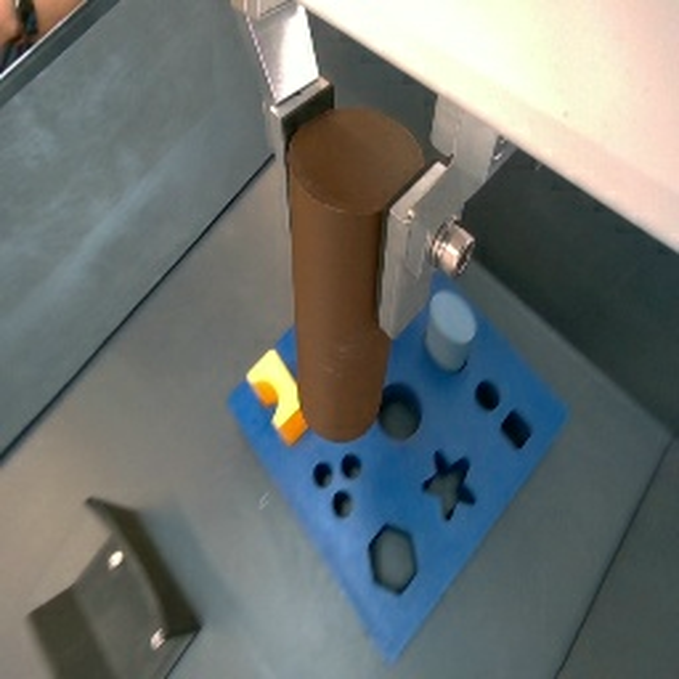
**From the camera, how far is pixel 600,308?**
I'd say 39.5 cm.

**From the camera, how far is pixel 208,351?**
I'd say 48.3 cm.

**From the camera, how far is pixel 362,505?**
I'd say 36.5 cm.

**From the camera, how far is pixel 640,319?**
I'd say 37.2 cm.

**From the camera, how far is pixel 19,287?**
I'd say 45.6 cm.

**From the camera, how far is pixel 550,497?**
I'd say 39.5 cm.

